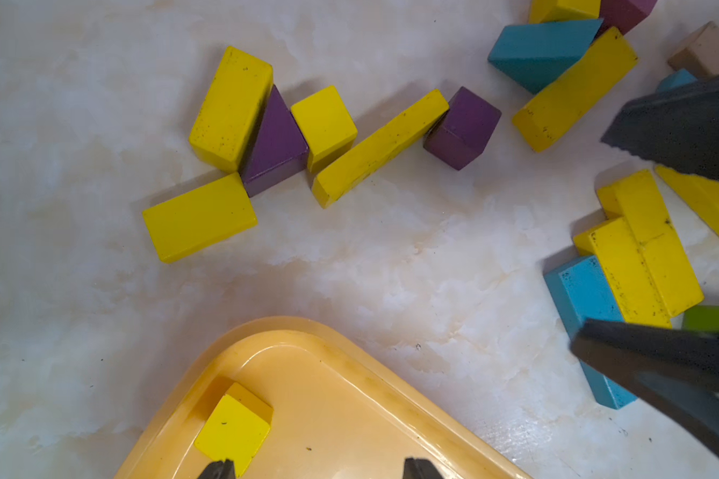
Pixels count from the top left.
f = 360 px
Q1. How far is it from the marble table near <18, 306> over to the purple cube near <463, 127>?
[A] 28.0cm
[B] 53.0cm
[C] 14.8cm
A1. A

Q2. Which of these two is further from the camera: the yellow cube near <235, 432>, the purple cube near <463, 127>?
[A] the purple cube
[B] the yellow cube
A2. A

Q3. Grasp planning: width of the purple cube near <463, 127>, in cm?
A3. 3.0cm

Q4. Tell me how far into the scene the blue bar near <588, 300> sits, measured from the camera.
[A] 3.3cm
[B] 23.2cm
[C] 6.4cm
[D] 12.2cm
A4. B

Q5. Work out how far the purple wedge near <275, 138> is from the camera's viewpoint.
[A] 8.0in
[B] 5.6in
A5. A

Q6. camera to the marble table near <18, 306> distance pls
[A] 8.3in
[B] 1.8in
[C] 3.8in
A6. A

